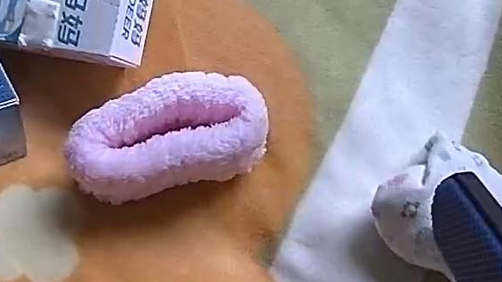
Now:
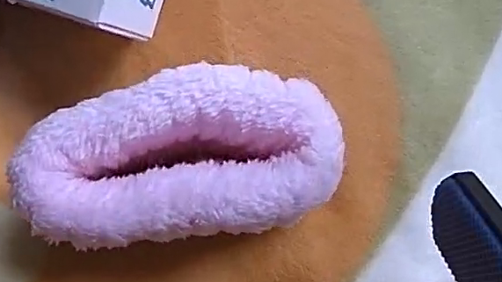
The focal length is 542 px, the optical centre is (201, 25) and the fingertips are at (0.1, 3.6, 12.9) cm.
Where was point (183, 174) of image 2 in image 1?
[173, 136]
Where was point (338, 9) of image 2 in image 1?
[260, 36]
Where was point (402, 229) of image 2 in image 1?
[322, 176]
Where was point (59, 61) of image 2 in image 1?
[76, 90]
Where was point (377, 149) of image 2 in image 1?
[298, 125]
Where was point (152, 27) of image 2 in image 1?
[139, 58]
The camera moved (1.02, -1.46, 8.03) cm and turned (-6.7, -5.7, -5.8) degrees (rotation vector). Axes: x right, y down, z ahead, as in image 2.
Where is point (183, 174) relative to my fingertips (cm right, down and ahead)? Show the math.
In image 1: (173, 136)
Lens distortion: small
With the camera's turn undone = (173, 136) rotated by (6.7, 5.7, 5.8) degrees = (219, 71)
Disparity in y = 71 − 174 = -103 px
Pixels from centre = 71 − 25 = 46 px
Depth = (focal length × move down − pixels from centre × move ahead) ÷ disparity = (542 × (-1.46) − 46 × 8.03) ÷ (-103) = (-791.32 − 369.38) ÷ (-103) = -1160.7 ÷ (-103) = 11.3 cm
Right of the camera = (x − centre x) × depth ÷ focal length = (183 − 201) × 11.3 ÷ 542 = -0.4 cm
Down from the camera = (y − centre y) × depth ÷ focal length = (174 − 25) × 11.3 ÷ 542 = 3.1 cm
Offset = (right, down, depth) − fingertips = (-0.4, 3.1, 11.3) − (0.1, 3.6, 12.9) = (-0.5, -0.5, -1.6) cm
Between the fingers? yes
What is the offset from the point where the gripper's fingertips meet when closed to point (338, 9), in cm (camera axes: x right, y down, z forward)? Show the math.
In image 1: (260, 36)
Lens distortion: small
With the camera's turn undone = (260, 36) rotated by (6.7, 5.7, 5.8) degrees = (317, -19)
Disparity in y = -19 − 9 = -28 px
Pixels from centre = -19 − 25 = -44 px
Depth = (focal length × move down − pixels from centre × move ahead) ÷ disparity = (542 × (-1.46) − (-44) × 8.03) ÷ (-28) = (-791.32 − (-353.32)) ÷ (-28) = -438 ÷ (-28) = 15.6 cm
Right of the camera = (x − centre x) × depth ÷ focal length = (338 − 201) × 15.6 ÷ 542 = 3.9 cm
Down from the camera = (y − centre y) × depth ÷ focal length = (9 − 25) × 15.6 ÷ 542 = -0.5 cm
Offset = (right, down, depth) − fingertips = (3.9, -0.5, 15.6) − (0.1, 3.6, 12.9) = (3.8, -4.1, 2.7) cm
Between the fingers? no
